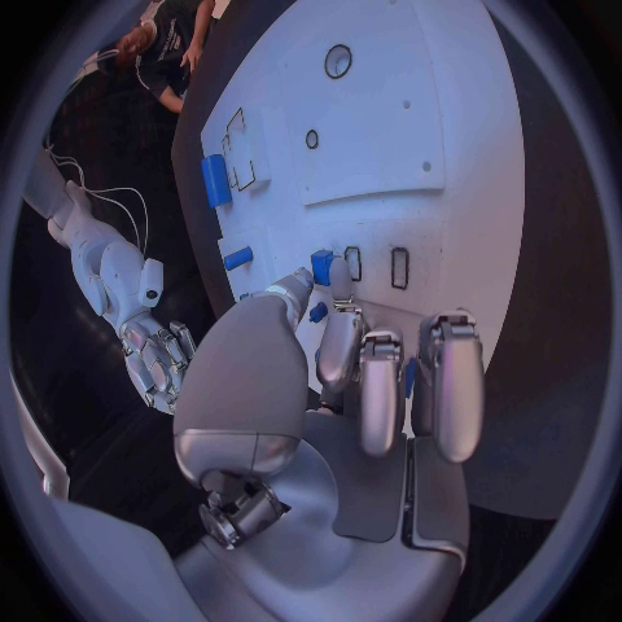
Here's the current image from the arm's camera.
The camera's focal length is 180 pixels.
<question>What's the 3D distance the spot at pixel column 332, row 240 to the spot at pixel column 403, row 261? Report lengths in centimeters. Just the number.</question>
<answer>6.0</answer>
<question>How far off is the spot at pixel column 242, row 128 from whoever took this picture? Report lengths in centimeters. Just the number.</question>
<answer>13.8</answer>
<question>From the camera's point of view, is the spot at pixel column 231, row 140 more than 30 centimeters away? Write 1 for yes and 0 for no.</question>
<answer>0</answer>
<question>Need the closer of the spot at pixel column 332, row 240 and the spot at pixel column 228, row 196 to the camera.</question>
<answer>spot at pixel column 332, row 240</answer>
